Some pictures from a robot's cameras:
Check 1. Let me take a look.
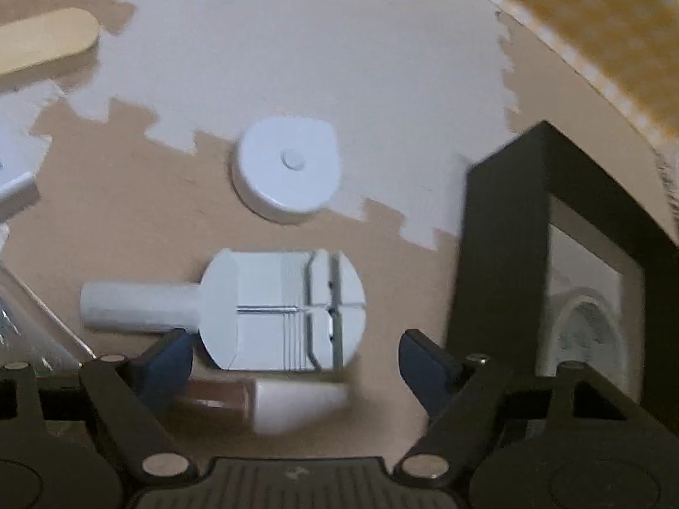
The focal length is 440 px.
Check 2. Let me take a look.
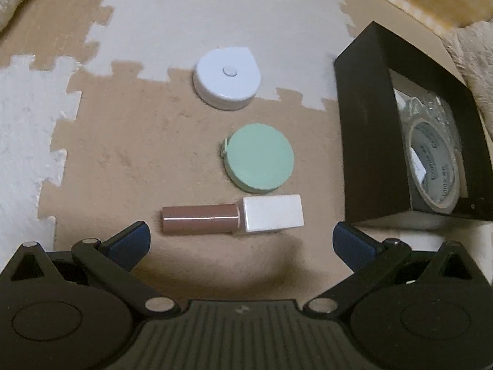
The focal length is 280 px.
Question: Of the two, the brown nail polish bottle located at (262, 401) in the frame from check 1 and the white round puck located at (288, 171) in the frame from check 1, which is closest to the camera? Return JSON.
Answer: {"value": "brown nail polish bottle"}

